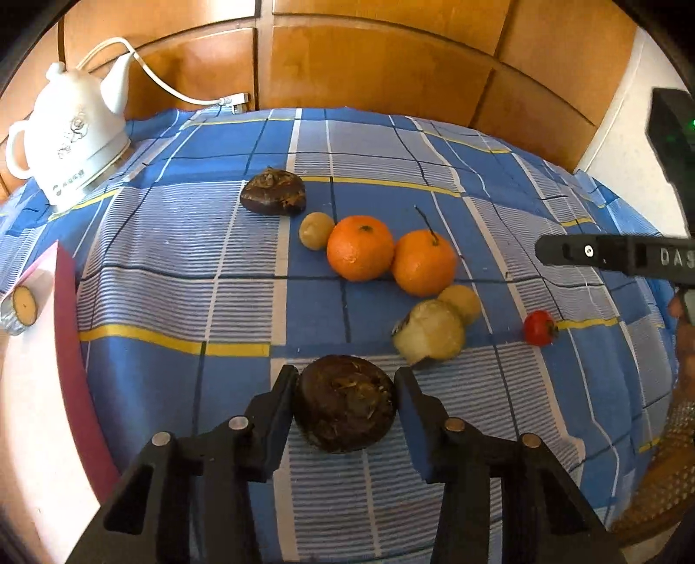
Q1. Would you say the dark brown round fruit located at [345, 408] sits under 200 mm away from the camera? Return a boolean.
A1. True

Q2. Which is more close to camera, the blue checked cloth located at [174, 269] or the pale peeled fruit located at [430, 332]?
A2. The pale peeled fruit

Q3. Estimate how far the pale peeled fruit located at [430, 332] lies from the point at [282, 461] in the physical scene.
A3. Approximately 92 mm

Q4. the depth at the point at [175, 235]?
A4. Approximately 163 mm

Q5. Quick one: depth of the point at [352, 288]?
A5. Approximately 162 mm

Q6. The point at [208, 332] is how far from the camera?
A6. Approximately 132 mm

Q7. distance from the dark brown round fruit located at [345, 408] to the blue checked cloth located at [174, 269]?
A7. Approximately 137 mm

